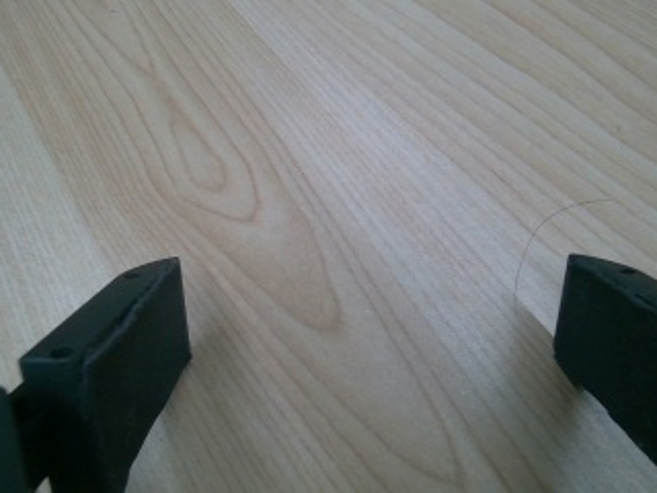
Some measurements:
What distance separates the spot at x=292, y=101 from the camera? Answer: 0.138 m
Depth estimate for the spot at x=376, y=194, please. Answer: 0.121 m
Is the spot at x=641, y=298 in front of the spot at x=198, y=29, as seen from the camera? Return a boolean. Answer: true
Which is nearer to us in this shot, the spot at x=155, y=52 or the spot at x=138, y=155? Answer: the spot at x=138, y=155
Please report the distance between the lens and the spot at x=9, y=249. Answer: 0.115 m
